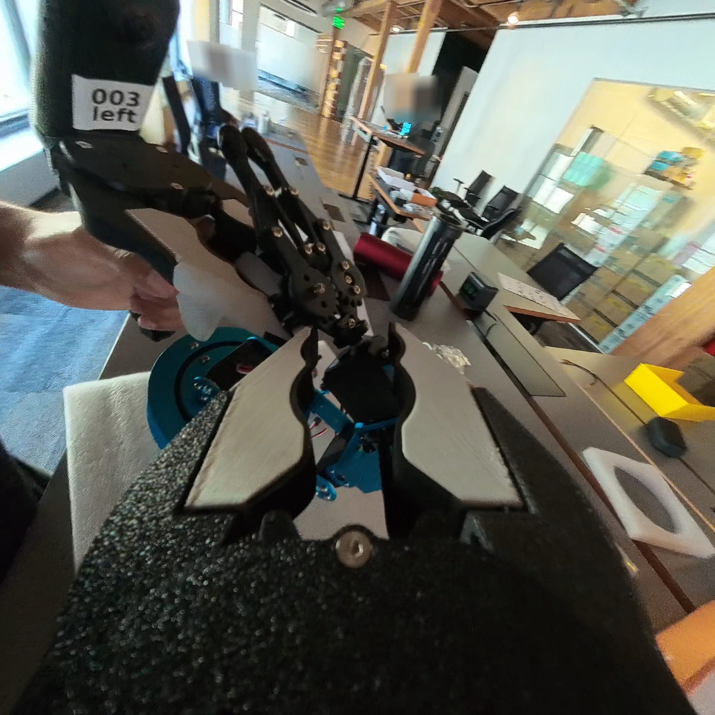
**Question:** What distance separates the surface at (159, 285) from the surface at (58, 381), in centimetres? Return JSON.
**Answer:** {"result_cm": 167.1}

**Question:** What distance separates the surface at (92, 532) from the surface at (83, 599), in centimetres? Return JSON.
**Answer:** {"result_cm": 23.2}

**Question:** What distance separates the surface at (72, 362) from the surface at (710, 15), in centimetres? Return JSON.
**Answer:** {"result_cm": 592.6}

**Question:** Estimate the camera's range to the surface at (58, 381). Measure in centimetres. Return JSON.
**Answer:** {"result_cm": 133.7}

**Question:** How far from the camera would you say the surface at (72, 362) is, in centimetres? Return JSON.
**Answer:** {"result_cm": 142.5}

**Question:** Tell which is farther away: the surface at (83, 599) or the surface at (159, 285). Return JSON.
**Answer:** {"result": "surface at (159, 285)"}

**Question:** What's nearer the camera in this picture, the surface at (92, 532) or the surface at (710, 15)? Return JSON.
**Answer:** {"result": "surface at (92, 532)"}

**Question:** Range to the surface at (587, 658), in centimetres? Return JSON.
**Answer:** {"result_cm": 4.0}

